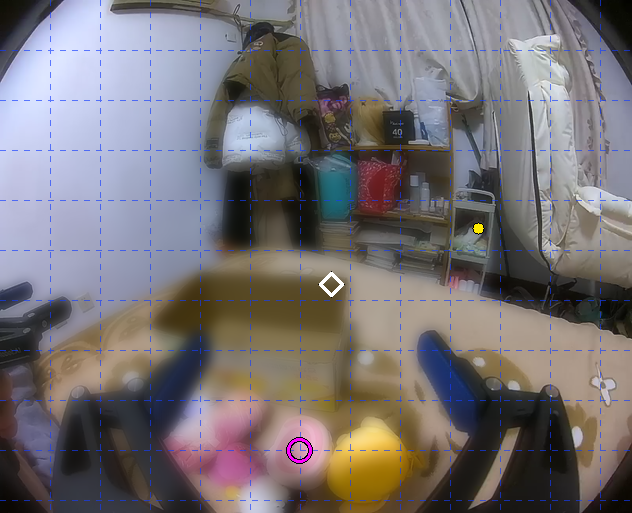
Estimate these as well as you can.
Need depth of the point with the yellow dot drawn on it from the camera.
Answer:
Roughly 91.5 centimetres from the viewpoint.
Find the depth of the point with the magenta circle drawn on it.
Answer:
About 17.9 centimetres from the camera.
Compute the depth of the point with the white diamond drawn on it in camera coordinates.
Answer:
It's about 33.3 centimetres away.
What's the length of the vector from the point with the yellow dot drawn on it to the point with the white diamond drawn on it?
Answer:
I'd say 93.8 centimetres.
